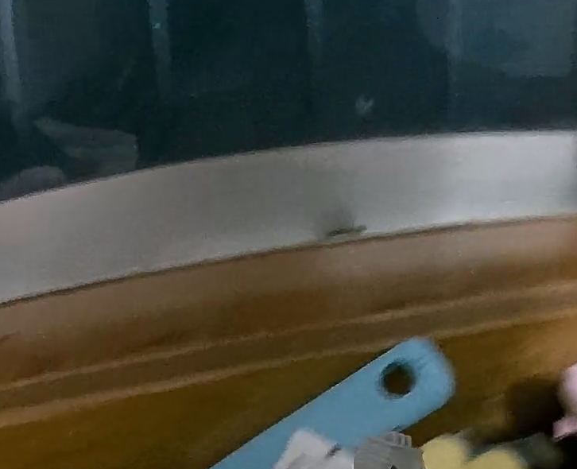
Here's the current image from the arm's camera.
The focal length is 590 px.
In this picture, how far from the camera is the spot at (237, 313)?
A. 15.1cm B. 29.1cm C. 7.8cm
B
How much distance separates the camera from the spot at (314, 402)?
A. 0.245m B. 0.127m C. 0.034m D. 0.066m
A
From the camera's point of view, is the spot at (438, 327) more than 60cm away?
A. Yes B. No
B
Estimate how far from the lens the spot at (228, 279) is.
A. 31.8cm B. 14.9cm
A
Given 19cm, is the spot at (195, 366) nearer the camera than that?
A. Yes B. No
B
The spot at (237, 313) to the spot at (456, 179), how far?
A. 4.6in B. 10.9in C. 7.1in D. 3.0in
C
